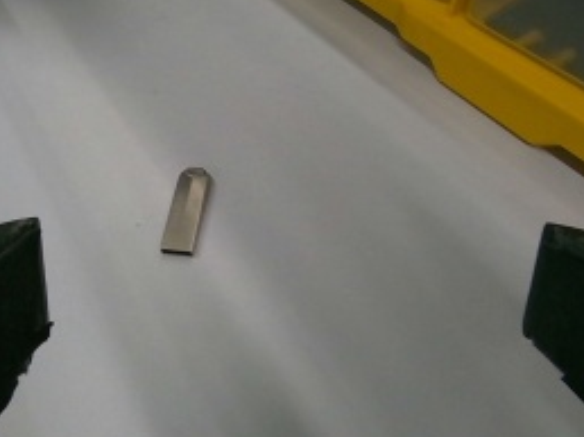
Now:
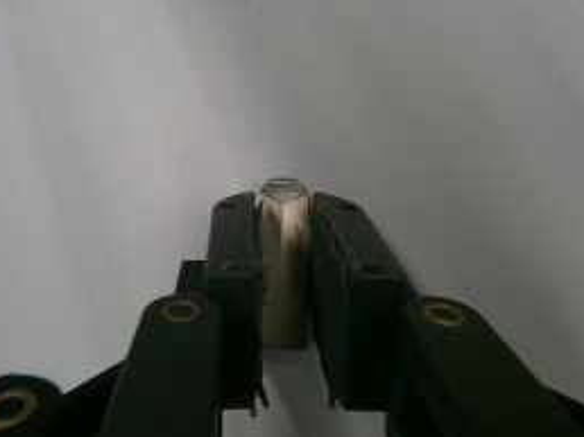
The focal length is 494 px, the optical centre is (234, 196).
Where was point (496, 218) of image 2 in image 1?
[310, 167]
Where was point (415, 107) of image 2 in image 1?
[258, 124]
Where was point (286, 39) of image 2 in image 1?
[181, 105]
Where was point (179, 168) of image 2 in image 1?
[129, 178]
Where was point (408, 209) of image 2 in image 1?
[261, 172]
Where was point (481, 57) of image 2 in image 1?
[291, 94]
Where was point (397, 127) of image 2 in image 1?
[249, 135]
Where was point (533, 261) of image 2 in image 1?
[333, 183]
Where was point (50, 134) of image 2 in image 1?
[50, 176]
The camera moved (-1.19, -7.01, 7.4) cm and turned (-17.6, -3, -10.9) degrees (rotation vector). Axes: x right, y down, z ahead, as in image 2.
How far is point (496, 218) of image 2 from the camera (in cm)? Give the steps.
In image 1: (310, 167)
Lens distortion: small
Corrected for the turn = (310, 167) rotated by (17.6, 3, 10.9) degrees = (362, 26)
Parallax in y = 26 - 218 = -192 px
Pixels from centre = 26 - 196 = -170 px
Depth = (focal length * move down - pixels from centre * move ahead) / parallax = (494 * (-7.01) - (-170) * 7.4) / (-192) = (-3462.94 - (-1258)) / (-192) = -2204.94 / (-192) = 11.5 cm
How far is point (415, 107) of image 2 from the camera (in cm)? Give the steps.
In image 1: (258, 124)
Lens distortion: small
Corrected for the turn = (258, 124) rotated by (17.6, 3, 10.9) degrees = (318, -34)
Parallax in y = -34 - 107 = -141 px
Pixels from centre = -34 - 196 = -230 px
Depth = (focal length * move down - pixels from centre * move ahead) / parallax = (494 * (-7.01) - (-230) * 7.4) / (-141) = (-3462.94 - (-1702)) / (-141) = -1760.94 / (-141) = 12.5 cm
